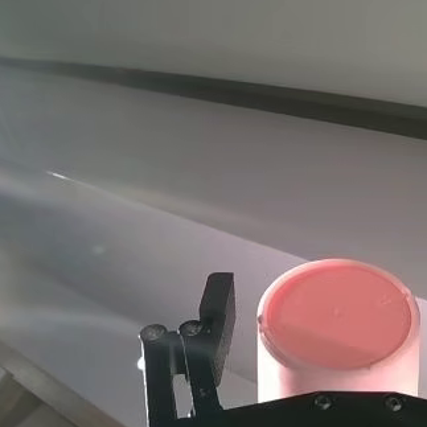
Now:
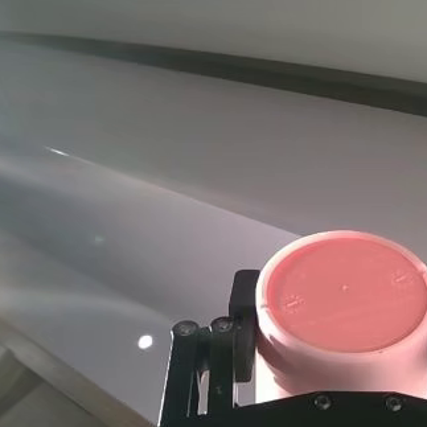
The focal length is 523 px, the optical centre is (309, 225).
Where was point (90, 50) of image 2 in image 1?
[91, 75]
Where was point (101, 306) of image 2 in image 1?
[101, 326]
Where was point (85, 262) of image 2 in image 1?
[85, 283]
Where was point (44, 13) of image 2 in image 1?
[45, 40]
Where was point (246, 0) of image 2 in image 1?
[243, 27]
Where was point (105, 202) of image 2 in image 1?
[105, 225]
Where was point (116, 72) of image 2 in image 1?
[117, 96]
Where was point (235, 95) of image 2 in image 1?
[233, 119]
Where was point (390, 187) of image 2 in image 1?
[385, 208]
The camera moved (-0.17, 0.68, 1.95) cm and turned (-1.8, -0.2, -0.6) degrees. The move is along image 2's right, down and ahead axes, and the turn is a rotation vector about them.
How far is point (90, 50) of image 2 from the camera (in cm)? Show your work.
Same point in image 1: (91, 75)
Lens distortion: small
Corrected for the turn = (91, 75) rotated by (1.8, 0.2, 0.6) degrees = (93, 55)
Parallax in y = 55 - 50 = 5 px, too small to triangulate
Depth ≈ 150.2 cm
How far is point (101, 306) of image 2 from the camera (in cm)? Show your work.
Same point in image 1: (101, 326)
Lens distortion: small
Corrected for the turn = (101, 326) rotated by (1.8, 0.2, 0.6) degrees = (103, 307)
Parallax in x = 103 - 101 = 2 px, too small to triangulate
Depth ≈ 149.9 cm
